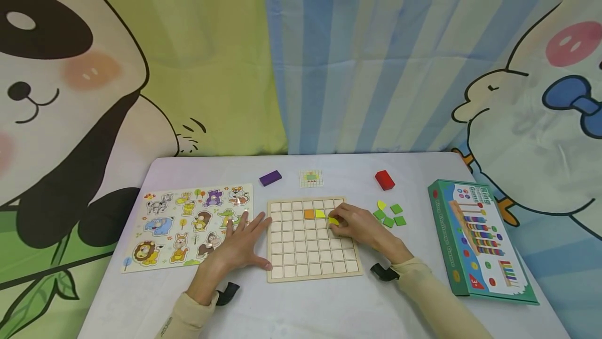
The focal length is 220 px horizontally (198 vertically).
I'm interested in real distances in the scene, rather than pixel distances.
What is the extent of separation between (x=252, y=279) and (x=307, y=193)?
0.898 ft

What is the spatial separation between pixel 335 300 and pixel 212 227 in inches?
13.73

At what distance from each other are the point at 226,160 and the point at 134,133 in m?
0.246

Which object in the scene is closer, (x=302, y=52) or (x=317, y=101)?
(x=302, y=52)

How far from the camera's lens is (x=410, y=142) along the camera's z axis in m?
0.714

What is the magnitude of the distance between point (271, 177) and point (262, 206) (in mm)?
101

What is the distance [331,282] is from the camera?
1.648 ft

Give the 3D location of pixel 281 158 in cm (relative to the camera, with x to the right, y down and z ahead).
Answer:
(-7.1, -4.0, 72.0)

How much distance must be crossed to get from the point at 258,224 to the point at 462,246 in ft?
1.592

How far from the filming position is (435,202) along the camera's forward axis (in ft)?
2.003

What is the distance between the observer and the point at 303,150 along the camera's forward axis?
702 millimetres

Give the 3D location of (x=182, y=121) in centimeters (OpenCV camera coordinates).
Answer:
(-31.6, -14.0, 57.6)

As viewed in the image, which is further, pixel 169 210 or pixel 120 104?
pixel 169 210

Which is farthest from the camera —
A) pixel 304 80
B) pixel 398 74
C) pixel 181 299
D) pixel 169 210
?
pixel 169 210

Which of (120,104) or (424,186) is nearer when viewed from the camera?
(120,104)

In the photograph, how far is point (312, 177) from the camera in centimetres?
66.6

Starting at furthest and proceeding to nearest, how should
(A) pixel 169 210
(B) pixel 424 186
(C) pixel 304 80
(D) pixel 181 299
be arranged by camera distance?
(B) pixel 424 186, (A) pixel 169 210, (C) pixel 304 80, (D) pixel 181 299

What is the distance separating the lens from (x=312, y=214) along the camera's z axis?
592 mm

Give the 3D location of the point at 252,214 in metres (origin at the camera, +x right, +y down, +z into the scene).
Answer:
(-0.137, 0.131, 0.591)

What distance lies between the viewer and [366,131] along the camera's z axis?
665 mm

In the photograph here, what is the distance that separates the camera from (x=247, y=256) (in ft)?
1.502

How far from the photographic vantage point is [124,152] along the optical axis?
1.848 feet

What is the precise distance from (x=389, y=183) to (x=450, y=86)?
1.026ft
